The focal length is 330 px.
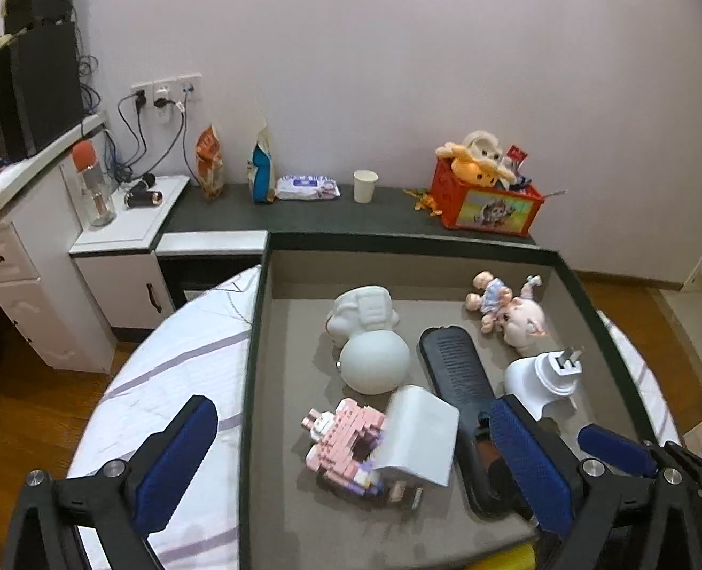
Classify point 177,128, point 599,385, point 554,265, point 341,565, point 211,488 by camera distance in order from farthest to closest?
point 177,128, point 554,265, point 599,385, point 211,488, point 341,565

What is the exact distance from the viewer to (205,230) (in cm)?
84.0

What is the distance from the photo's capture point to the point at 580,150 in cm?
104.3

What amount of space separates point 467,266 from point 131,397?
11.92 inches

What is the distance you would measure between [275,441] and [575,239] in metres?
1.72

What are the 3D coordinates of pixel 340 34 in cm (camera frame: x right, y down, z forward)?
(-3.0, -73.3, 75.8)

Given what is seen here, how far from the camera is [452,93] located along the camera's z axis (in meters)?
0.91

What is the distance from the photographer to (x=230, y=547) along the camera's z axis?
135 millimetres

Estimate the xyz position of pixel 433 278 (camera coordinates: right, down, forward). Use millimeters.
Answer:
(75, -6, 292)

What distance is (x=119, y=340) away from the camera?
98.9 centimetres

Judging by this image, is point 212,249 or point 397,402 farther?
point 212,249

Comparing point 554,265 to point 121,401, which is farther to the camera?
point 554,265

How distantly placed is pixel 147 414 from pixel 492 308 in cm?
28.5

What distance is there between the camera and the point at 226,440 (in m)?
0.19

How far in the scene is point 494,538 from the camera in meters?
0.15

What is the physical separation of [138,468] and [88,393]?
118.9 cm

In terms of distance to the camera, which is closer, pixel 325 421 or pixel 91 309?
pixel 325 421

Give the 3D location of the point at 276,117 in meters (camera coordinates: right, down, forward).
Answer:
(-0.231, -0.526, 0.919)

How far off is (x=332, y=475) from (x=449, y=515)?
8.3 centimetres

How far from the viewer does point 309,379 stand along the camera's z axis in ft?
0.74

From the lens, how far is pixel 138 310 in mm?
896

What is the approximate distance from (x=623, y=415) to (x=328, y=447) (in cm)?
23.3

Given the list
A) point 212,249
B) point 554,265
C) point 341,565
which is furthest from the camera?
point 212,249
